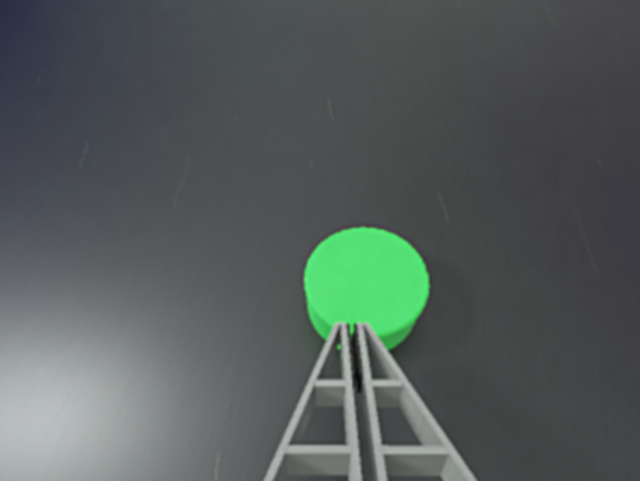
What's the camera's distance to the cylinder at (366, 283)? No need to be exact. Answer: roughly 0.13 m
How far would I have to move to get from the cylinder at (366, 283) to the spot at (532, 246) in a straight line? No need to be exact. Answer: roughly 0.08 m
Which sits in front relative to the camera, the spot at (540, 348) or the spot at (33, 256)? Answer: the spot at (540, 348)
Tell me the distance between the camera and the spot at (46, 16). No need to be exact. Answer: roughly 0.29 m
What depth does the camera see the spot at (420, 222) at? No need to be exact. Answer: roughly 0.17 m
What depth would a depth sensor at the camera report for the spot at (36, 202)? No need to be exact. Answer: roughly 0.18 m
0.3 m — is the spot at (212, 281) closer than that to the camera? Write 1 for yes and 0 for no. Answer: 1
